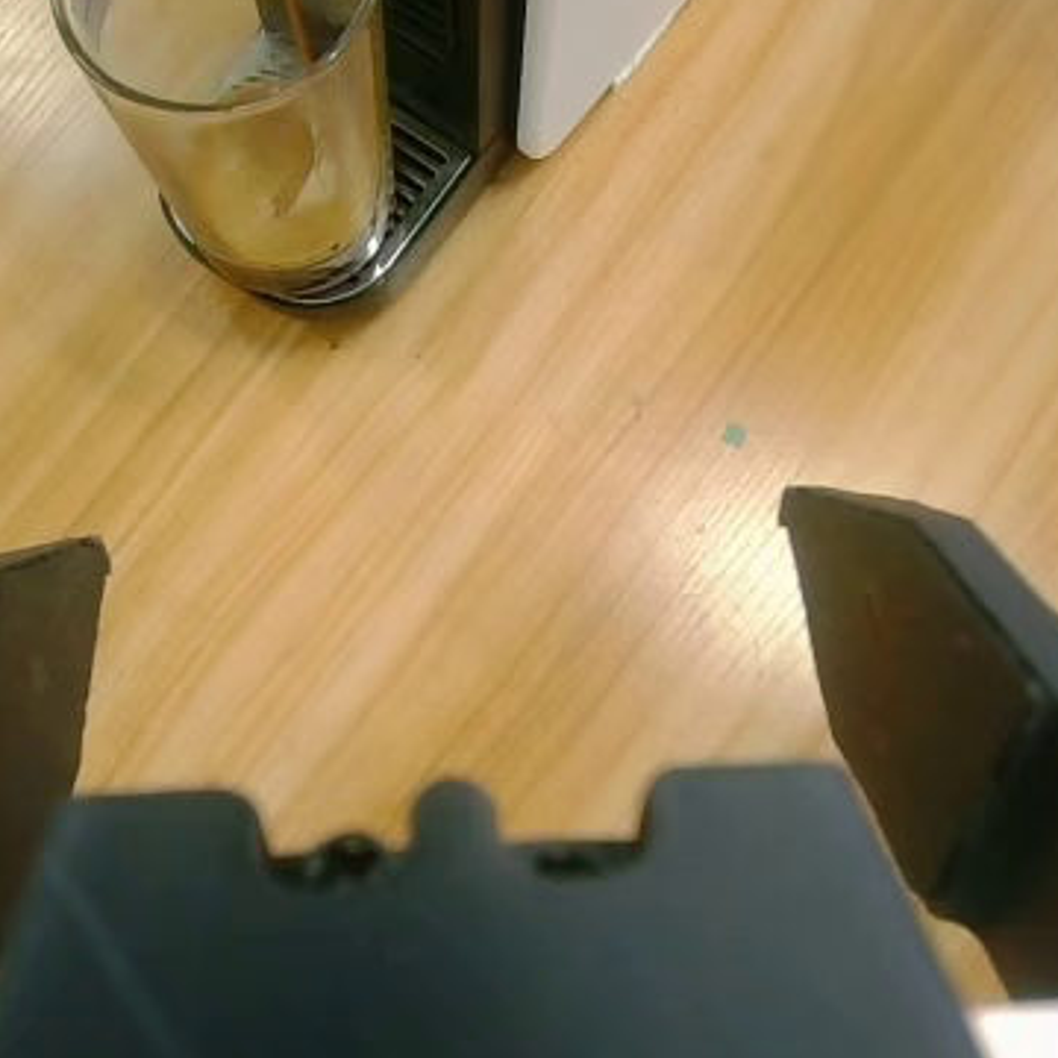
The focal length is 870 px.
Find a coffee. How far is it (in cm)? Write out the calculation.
Pixel: (268, 171)
Edges: (89, 84), (382, 58)
Span in the image = sqrt((382 - 89)^2 + (84 - 58)^2) = 294 px
Physical span: about 6.6 cm
Depth = focal length * physical span / span in the image = 870 * 6.6 / 294 = 19.5 cm
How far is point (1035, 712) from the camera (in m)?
0.07
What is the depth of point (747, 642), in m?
0.27
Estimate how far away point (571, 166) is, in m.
0.30
